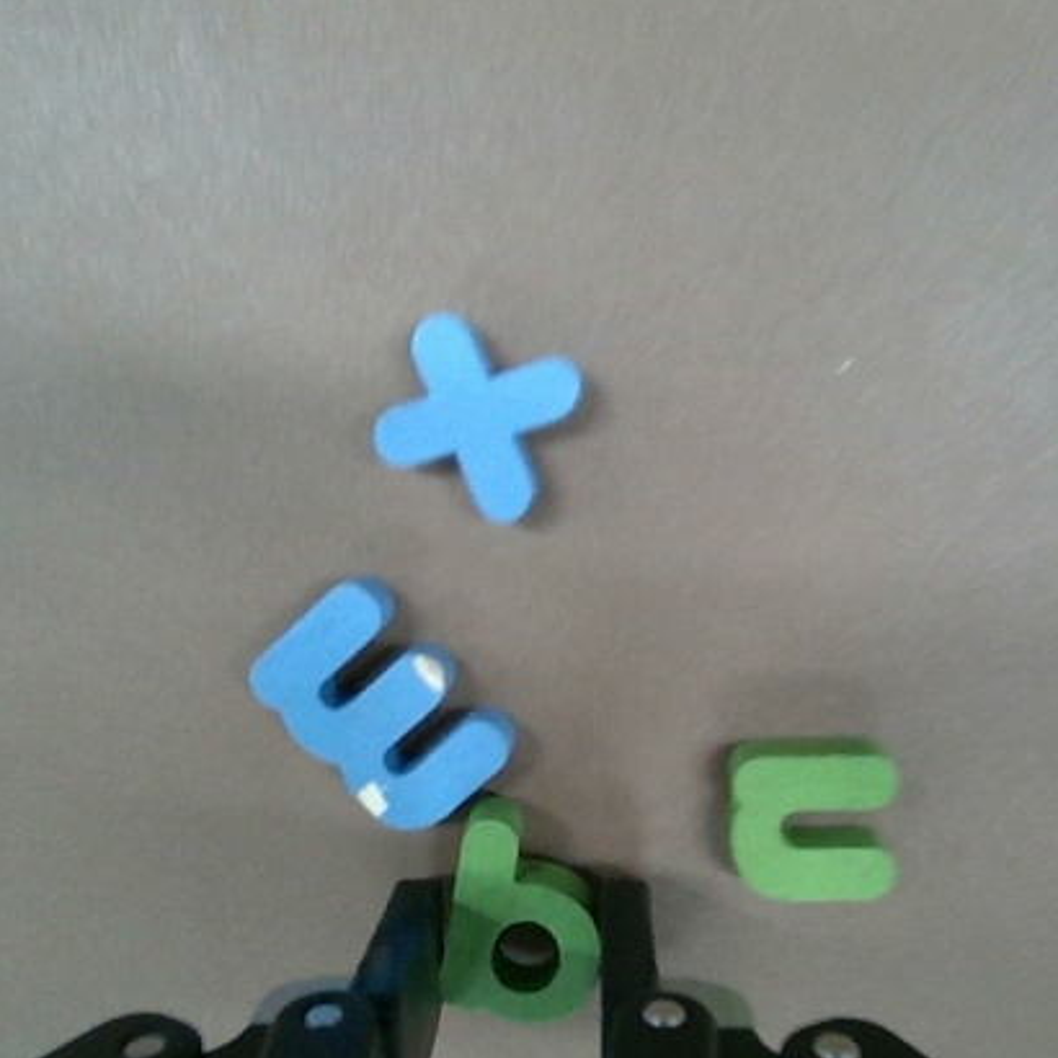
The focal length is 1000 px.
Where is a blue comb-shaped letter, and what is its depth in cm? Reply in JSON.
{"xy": [357, 731], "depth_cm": 14.9}
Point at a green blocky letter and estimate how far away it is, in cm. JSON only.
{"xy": [783, 780], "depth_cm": 14.7}
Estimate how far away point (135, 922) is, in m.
0.17
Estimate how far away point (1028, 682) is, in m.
0.15
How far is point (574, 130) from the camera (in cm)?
13.9
